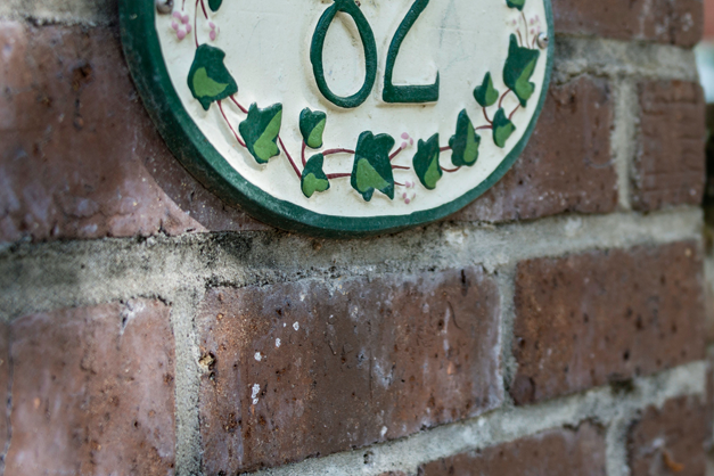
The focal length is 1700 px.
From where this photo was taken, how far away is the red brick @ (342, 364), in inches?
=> approximately 25.0 in
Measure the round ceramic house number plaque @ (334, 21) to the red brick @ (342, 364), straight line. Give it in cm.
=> approximately 12.8 cm
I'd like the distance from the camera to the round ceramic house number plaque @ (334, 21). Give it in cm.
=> approximately 61.6 cm
